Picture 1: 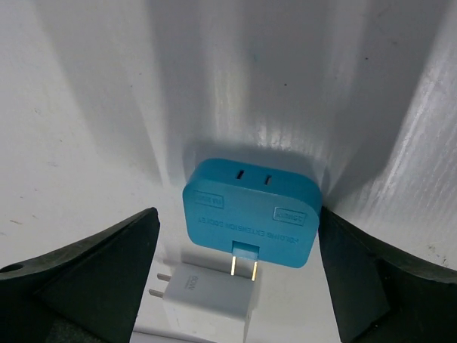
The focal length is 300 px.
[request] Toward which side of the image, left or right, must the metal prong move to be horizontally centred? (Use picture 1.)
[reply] Right
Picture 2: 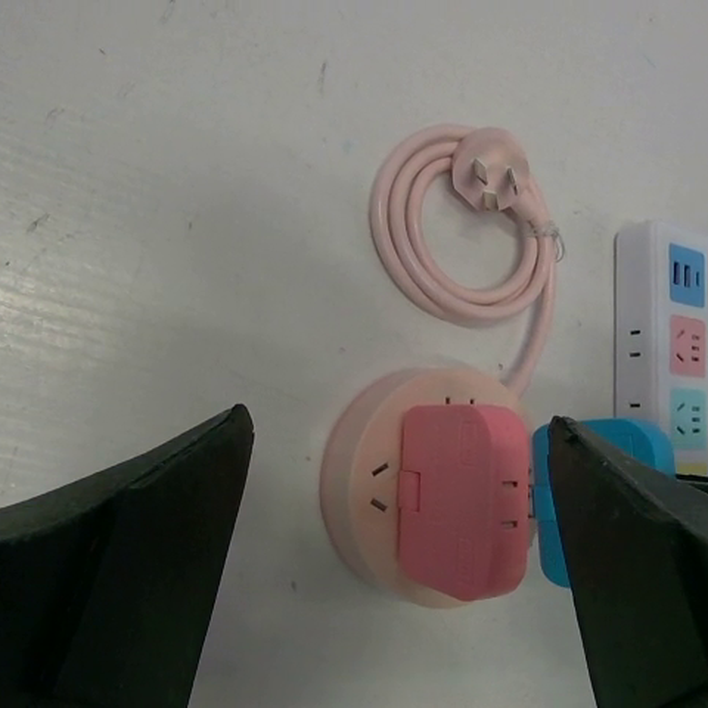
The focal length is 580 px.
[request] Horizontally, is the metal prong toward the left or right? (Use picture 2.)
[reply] Right
